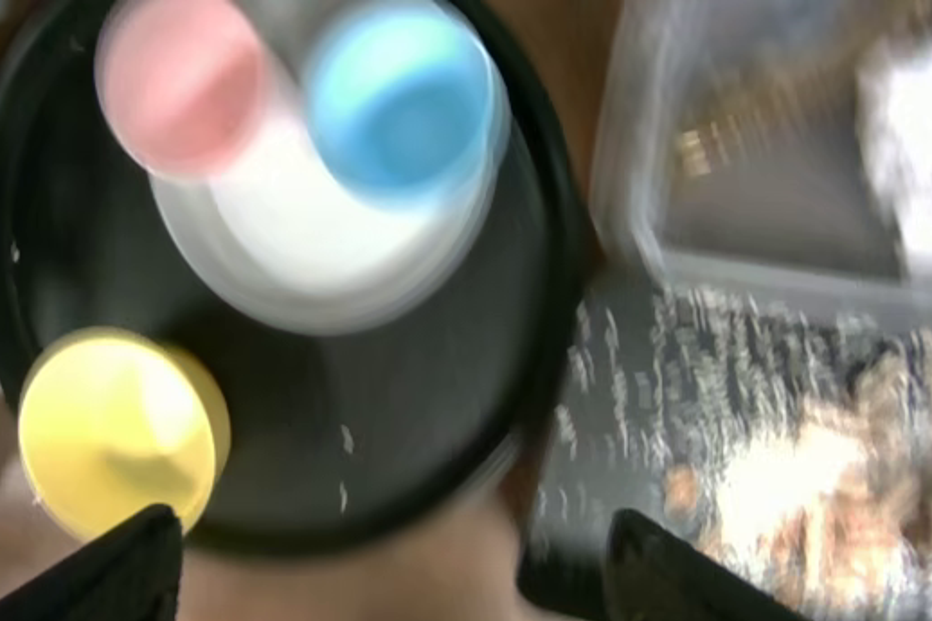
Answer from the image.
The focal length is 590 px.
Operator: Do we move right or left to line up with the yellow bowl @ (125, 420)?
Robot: Left
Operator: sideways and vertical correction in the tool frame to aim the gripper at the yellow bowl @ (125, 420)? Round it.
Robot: Left by 17 cm; down by 14 cm
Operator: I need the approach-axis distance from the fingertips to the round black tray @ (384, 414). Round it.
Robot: Approximately 22 cm
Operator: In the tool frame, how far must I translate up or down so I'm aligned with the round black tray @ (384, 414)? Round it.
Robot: Down by 12 cm
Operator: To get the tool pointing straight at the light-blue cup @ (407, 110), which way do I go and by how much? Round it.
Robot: Right by 1 cm; up by 5 cm
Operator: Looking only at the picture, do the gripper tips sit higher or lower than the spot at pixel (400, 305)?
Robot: Lower
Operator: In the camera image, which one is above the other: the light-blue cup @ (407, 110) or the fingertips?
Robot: The light-blue cup @ (407, 110)
